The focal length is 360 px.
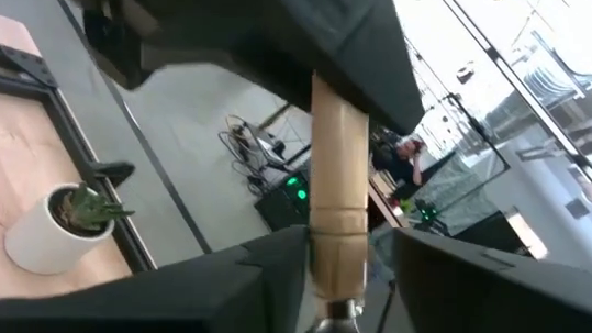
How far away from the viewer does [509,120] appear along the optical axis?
173.99 inches

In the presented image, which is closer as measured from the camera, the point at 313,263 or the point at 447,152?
the point at 313,263

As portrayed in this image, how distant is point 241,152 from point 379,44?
342.4 centimetres

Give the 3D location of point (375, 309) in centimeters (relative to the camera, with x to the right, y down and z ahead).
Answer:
(81.2, 146.3, 356.4)

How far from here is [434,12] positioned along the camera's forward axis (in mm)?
4485

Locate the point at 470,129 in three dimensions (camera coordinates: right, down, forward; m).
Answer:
(2.222, -0.475, 4.438)

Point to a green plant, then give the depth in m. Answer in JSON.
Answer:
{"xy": [89, 209], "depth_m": 0.412}

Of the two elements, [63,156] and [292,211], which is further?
[292,211]

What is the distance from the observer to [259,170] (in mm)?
3459

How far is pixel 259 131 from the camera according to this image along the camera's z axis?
385.2cm

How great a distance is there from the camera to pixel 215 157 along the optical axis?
3024mm

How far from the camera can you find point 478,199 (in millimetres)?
4511

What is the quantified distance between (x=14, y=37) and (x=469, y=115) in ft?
15.088

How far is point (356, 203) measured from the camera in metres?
0.101

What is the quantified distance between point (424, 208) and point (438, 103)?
1812 mm

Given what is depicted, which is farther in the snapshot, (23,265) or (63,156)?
(63,156)

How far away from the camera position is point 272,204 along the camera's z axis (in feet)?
9.651

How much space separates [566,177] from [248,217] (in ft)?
13.129
